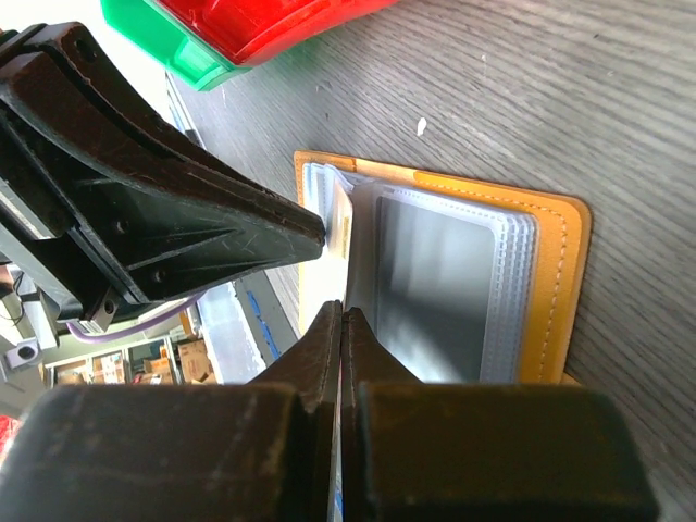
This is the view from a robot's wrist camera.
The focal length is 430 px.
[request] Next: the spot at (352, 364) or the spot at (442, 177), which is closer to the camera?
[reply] spot at (352, 364)
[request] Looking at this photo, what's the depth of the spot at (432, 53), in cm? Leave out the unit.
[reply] 12.0
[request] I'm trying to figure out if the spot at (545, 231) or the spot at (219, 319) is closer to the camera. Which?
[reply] spot at (545, 231)
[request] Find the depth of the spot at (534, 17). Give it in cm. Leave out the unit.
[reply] 9.0
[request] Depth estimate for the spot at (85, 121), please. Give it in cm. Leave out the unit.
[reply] 13.5
